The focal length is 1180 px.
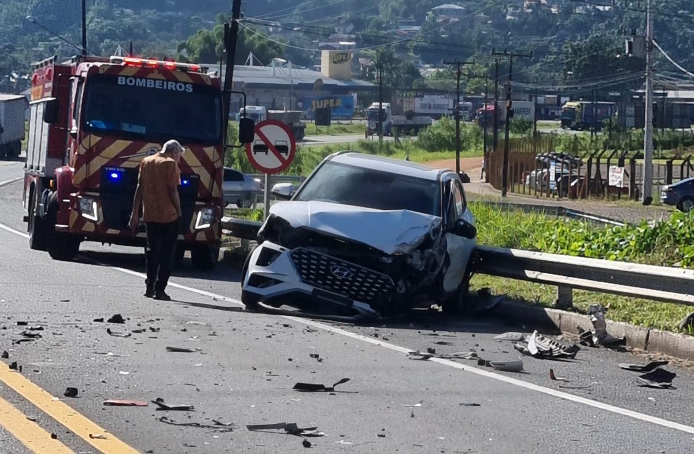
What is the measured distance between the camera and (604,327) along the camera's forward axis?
35.5 feet

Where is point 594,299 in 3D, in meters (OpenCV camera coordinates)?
(2.70, 0.79, 12.91)

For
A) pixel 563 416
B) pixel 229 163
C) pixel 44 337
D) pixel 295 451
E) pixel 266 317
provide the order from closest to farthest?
pixel 295 451 → pixel 563 416 → pixel 44 337 → pixel 266 317 → pixel 229 163

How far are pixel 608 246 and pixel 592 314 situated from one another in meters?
5.69

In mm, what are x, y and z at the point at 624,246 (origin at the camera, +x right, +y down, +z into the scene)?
(3786, 260, 16141)

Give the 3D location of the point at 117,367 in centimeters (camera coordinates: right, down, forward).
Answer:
(-159, 98, 823)

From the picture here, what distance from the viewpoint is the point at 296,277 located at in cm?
1149

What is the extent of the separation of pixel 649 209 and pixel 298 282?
4098cm

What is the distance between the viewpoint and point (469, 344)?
34.4 feet

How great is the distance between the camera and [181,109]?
16.5 metres

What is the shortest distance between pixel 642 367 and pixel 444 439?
3.41 metres

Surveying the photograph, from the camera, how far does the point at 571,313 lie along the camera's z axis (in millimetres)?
11547

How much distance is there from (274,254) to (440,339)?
6.66 ft

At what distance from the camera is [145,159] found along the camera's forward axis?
1280cm

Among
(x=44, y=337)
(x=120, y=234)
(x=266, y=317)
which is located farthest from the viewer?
(x=120, y=234)

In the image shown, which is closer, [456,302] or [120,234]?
[456,302]

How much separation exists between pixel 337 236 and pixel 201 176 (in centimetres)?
515

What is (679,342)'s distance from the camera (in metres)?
10.2

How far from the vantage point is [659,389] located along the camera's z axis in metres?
8.72

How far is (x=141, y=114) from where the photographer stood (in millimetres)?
16250

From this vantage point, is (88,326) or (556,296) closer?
(88,326)

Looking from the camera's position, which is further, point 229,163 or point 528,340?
point 229,163

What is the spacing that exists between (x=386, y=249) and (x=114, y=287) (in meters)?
3.60
